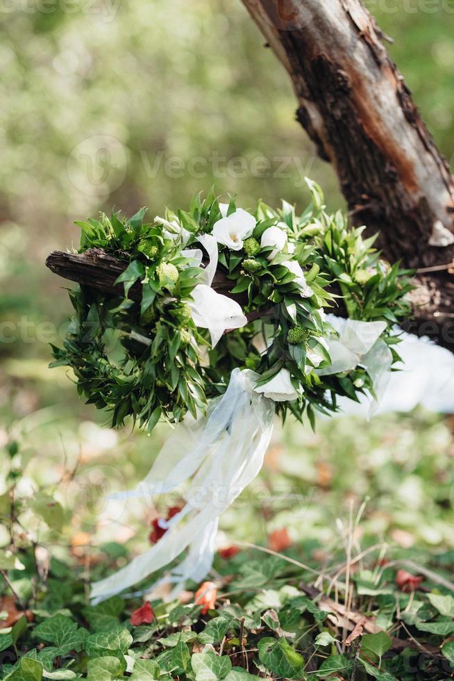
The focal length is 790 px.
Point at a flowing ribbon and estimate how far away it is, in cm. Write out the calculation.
Pixel: (207, 486)
Endpoints: (99, 600), (257, 375)
Size in pixels = √((257 - 99)² + (600 - 375)²) = 275 px
Physical size ≈ 28.0 cm
Distance = focal length × physical size / size in pixels = 790 × 28.0 / 275 = 80.4 cm
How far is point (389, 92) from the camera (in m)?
0.911
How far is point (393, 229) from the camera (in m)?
0.981
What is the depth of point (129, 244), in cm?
70.5
